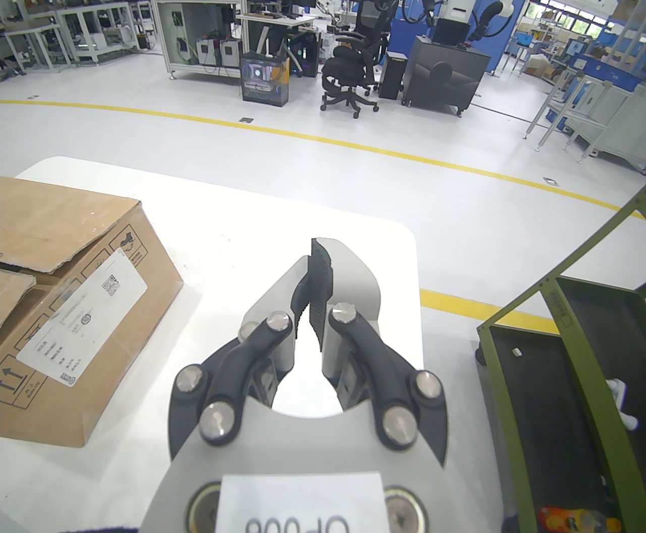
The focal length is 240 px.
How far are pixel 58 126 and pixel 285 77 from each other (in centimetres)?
218.0

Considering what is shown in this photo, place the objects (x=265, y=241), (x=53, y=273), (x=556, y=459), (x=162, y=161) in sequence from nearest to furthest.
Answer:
1. (x=53, y=273)
2. (x=265, y=241)
3. (x=556, y=459)
4. (x=162, y=161)

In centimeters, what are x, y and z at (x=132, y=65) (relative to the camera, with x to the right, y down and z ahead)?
(-262.1, -266.9, 321.6)

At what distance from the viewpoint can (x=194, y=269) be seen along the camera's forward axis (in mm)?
421

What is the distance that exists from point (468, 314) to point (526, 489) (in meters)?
0.659

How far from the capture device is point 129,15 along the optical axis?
11.335ft

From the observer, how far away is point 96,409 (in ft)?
0.861

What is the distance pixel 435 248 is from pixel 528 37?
635.6 centimetres

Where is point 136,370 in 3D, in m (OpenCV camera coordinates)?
(-0.239, 0.154, 0.307)

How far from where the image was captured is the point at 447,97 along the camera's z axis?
9.184 feet

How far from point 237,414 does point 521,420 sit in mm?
1023

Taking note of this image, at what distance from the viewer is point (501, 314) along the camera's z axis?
837 millimetres

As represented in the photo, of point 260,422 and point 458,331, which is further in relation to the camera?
point 458,331

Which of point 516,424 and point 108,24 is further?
point 108,24

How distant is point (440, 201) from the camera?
1.708 meters

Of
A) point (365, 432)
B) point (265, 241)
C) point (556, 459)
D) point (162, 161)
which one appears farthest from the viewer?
point (162, 161)

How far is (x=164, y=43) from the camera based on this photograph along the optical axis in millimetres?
2712

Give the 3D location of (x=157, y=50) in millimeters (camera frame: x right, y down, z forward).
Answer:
(-2736, -3476, 3880)

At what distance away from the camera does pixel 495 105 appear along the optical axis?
134.24 inches

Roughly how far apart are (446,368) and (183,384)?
1106mm

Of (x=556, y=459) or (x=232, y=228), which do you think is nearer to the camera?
(x=232, y=228)

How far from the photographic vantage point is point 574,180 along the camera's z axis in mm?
2185

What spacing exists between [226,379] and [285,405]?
0.274m
